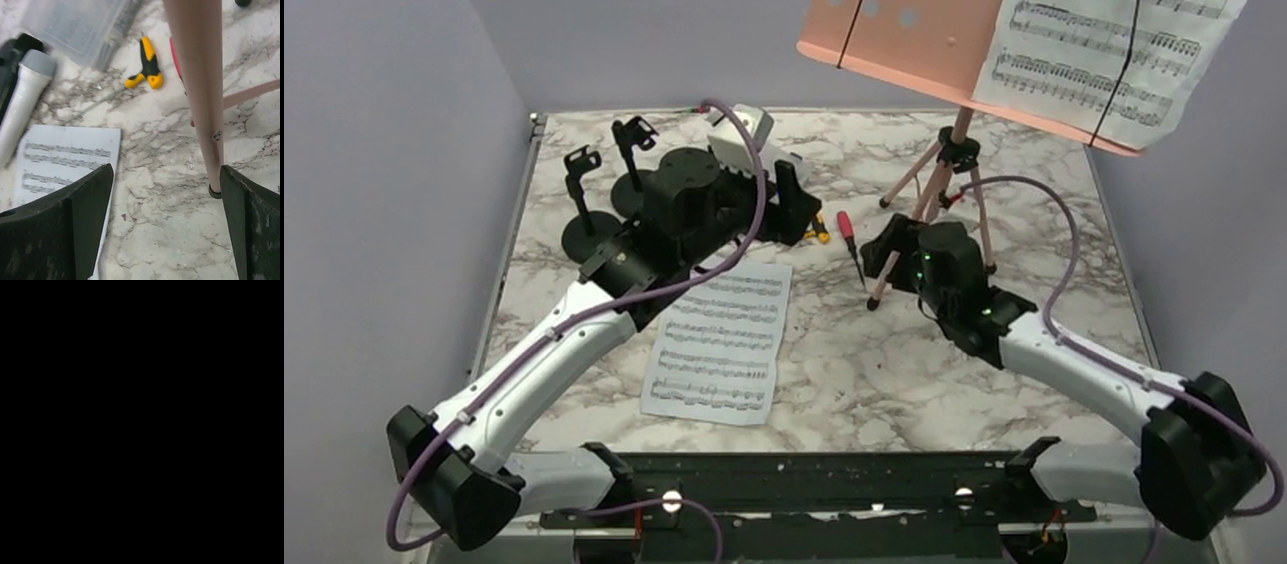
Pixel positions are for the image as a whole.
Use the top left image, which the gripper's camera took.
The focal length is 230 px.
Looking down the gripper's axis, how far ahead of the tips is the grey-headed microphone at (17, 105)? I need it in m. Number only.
0.218
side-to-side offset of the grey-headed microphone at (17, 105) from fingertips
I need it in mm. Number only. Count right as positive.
-261
